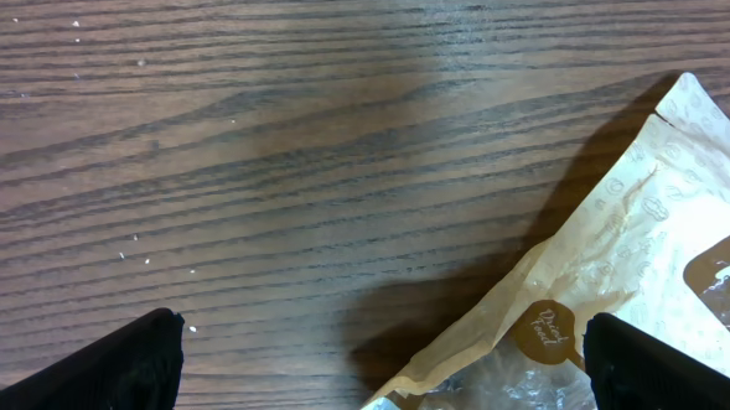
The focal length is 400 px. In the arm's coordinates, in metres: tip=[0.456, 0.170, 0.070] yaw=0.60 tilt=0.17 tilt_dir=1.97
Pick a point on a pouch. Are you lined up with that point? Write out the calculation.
Pouch: at (645, 249)
Going straight down, the gripper lands at: (387, 223)
Offset right in the picture ~ 0.086 m
Offset up in the picture ~ 0.003 m
Picture right, in the arm's axes = (cos(yaw), sin(yaw)) = (cos(0.60), sin(0.60)) = (0.825, 0.565)
Picture up, in the arm's axes = (-sin(yaw), cos(yaw)) = (-0.565, 0.825)
Move = offset right * picture right + offset up * picture up = 0.086 * (0.825, 0.565) + 0.003 * (-0.565, 0.825) = (0.069, 0.051) m
Goal = tip + move = (0.456, 0.170) + (0.069, 0.051) = (0.525, 0.221) m
Distance to move = sqrt(0.069**2 + 0.051**2) = 0.086 m
Lined up (within 0.02 m)? 0.086 >= 0.02, so no
